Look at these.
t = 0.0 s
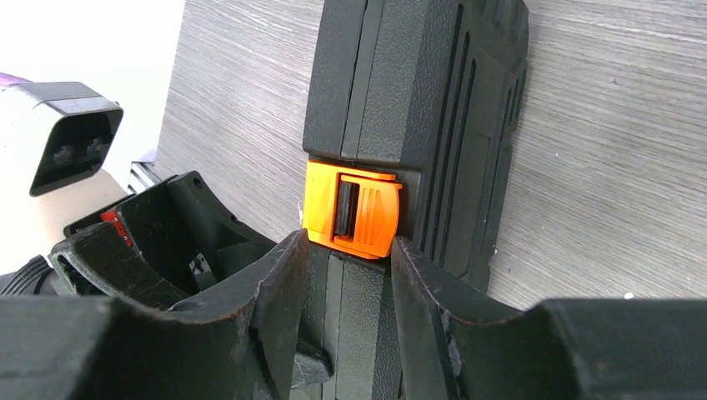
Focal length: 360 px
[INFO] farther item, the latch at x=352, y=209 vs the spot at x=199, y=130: the spot at x=199, y=130
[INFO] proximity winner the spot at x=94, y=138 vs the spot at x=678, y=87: the spot at x=94, y=138
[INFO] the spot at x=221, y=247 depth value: 214 mm
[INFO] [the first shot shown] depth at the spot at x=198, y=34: 472 mm
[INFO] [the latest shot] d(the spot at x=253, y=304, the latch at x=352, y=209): 84 mm
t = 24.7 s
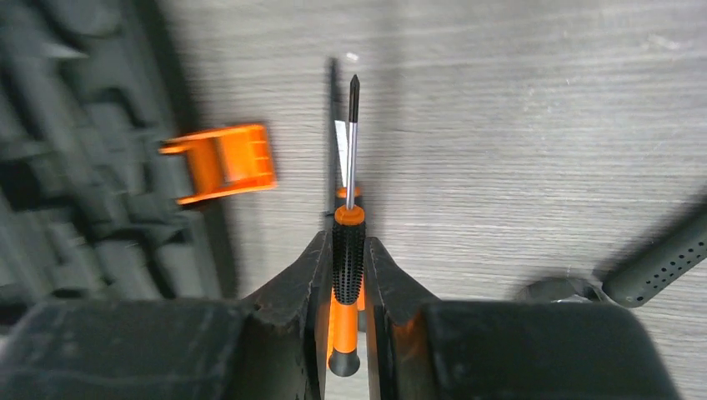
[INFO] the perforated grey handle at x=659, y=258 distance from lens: 168 mm
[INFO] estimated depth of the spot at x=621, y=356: 31 mm
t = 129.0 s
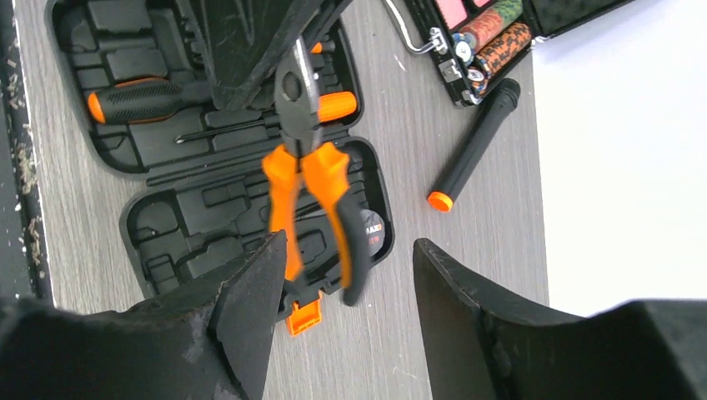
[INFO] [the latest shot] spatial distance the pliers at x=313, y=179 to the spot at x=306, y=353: 285 mm
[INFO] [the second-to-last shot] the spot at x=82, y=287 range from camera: 248 mm
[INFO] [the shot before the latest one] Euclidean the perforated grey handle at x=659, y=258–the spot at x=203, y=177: 230 mm
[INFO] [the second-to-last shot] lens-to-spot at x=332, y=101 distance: 183 mm
